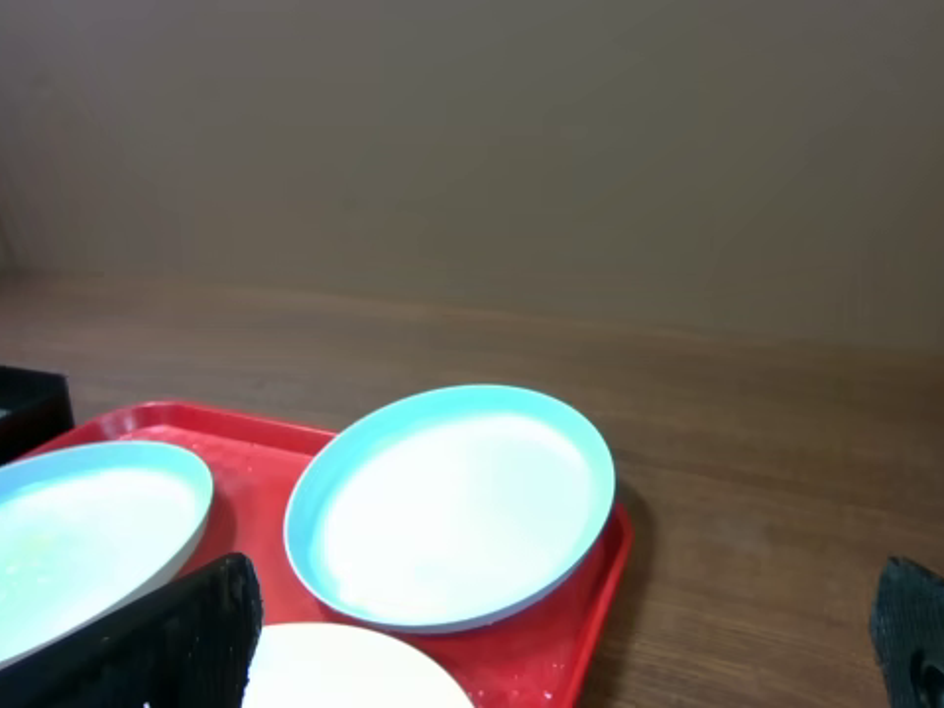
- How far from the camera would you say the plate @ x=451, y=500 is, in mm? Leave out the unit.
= 385
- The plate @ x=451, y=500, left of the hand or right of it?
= left
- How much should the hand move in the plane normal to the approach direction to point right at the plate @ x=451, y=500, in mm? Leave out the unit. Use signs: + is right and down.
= (-71, 170)
